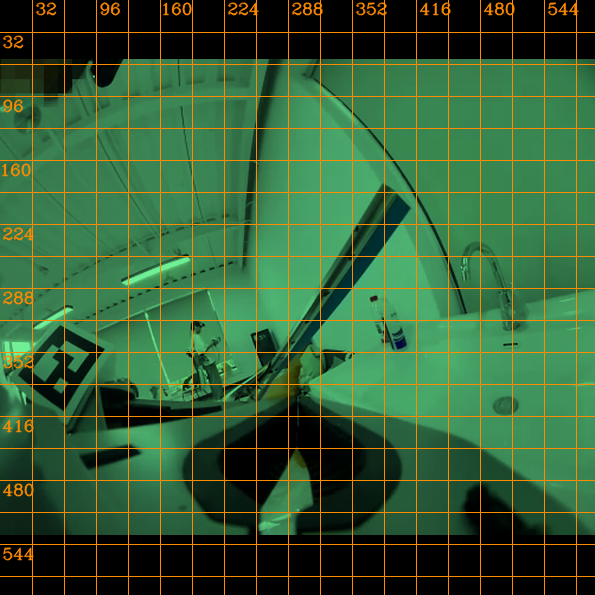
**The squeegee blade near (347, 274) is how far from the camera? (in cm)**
10

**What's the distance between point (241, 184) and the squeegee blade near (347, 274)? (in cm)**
239

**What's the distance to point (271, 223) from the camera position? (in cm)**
195

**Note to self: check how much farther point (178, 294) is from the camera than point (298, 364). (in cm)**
206

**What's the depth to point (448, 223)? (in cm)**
60

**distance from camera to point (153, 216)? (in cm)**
192

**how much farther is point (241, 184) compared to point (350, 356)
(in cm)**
76

